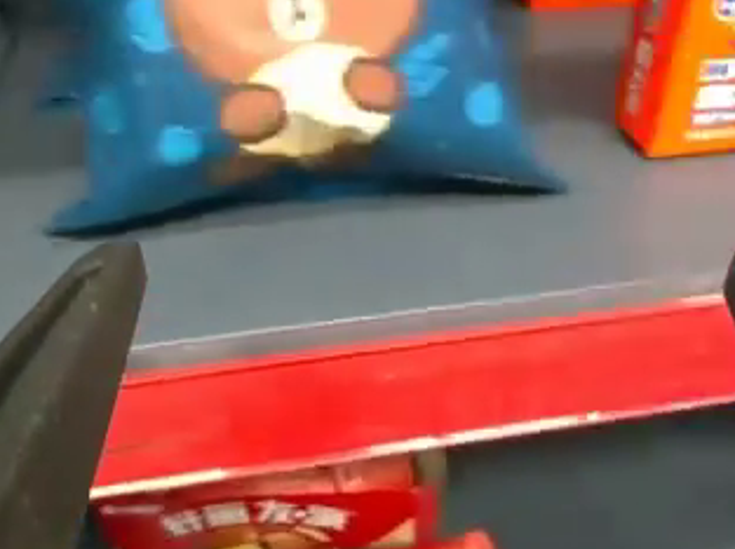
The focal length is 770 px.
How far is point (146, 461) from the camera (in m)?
0.253
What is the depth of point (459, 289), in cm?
27.1
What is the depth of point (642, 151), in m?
0.336
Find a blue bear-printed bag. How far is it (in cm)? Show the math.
Pixel: (285, 31)
Opposite edges: (76, 49), (501, 49)
Apparent span = 501 - 76 = 425 px
Actual span ≈ 15.4 cm
Depth = focal length × actual span / apparent span = 770 × 15.4 / 425 = 27.9 cm
